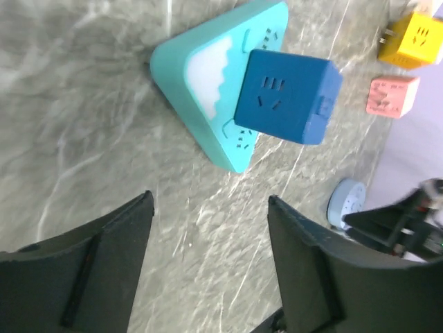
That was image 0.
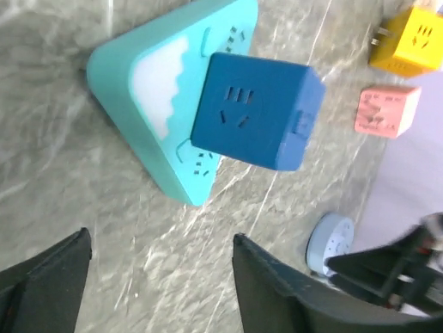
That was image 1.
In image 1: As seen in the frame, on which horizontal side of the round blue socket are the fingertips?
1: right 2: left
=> 2: left
